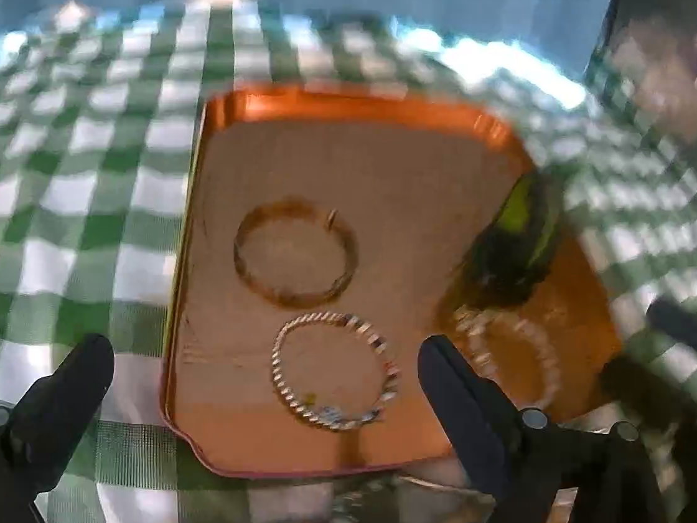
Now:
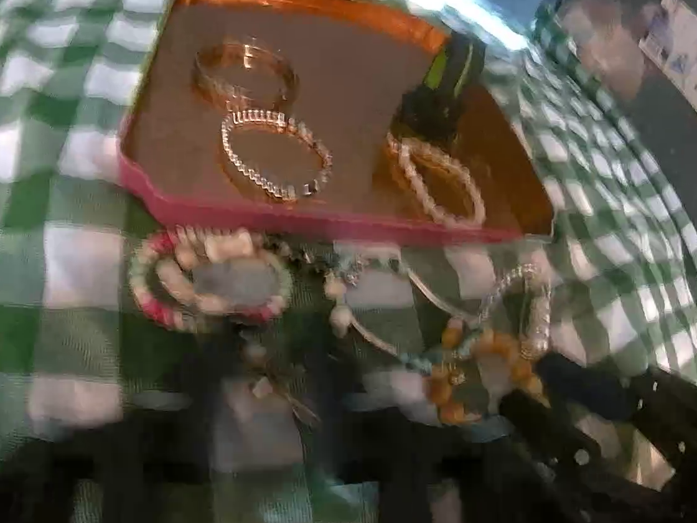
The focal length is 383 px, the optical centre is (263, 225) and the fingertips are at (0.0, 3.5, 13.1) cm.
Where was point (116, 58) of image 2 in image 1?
[146, 237]
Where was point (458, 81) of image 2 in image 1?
[544, 235]
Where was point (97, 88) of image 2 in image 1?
[129, 289]
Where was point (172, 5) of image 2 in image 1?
[203, 137]
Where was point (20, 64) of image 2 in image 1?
[38, 251]
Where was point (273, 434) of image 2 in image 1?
out of view
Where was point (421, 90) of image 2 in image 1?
[496, 234]
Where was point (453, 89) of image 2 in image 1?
[537, 243]
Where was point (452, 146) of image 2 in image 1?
[527, 300]
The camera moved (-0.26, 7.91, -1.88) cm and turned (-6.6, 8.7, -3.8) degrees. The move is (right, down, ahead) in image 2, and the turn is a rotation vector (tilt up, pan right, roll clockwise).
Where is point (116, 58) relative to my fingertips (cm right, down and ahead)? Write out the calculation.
Same point in image 1: (146, 237)
Lens distortion: too large to triangulate
Estimated depth ≈ 19.9 cm
Right of the camera ≈ -8.7 cm
Down from the camera ≈ -9.9 cm
Offset = (right, down, depth) − fingertips = (-8.7, -9.9, 19.9) − (0.0, 3.5, 13.1) = (-8.7, -13.4, 6.8) cm
Would the fingertips close on that exact spot? no
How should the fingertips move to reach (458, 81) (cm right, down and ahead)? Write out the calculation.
Same point in image 1: (544, 235)
Lens distortion: too large to triangulate
Estimated depth ≈ 18.1 cm
Right of the camera ≈ 10.8 cm
Down from the camera ≈ -7.9 cm
Offset = (right, down, depth) − fingertips = (10.8, -7.9, 18.1) − (0.0, 3.5, 13.1) = (10.8, -11.4, 5.0) cm
Would the fingertips close on that exact spot? no
